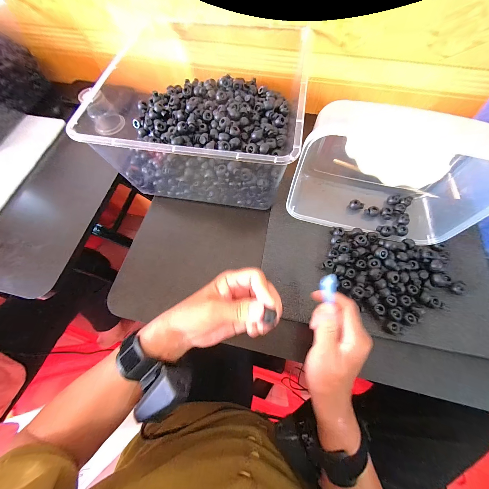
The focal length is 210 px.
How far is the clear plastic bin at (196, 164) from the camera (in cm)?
37.9
